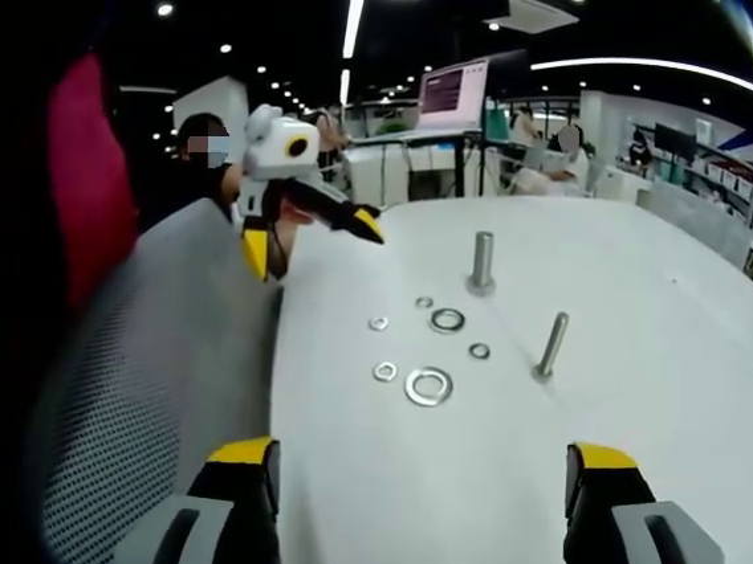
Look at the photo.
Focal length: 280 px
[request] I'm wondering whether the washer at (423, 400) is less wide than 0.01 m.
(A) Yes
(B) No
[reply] B
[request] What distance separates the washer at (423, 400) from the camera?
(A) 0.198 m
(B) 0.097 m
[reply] A
